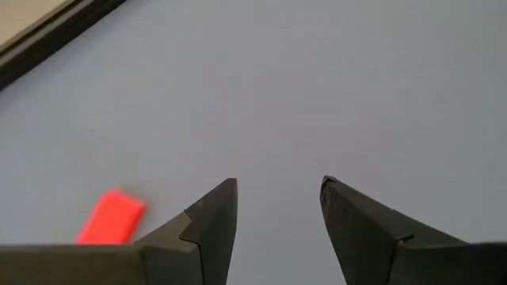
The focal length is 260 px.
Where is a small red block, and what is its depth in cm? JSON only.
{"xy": [119, 210], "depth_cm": 18.6}
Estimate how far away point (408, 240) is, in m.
0.06
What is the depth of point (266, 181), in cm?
20.6
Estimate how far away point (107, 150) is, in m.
0.21
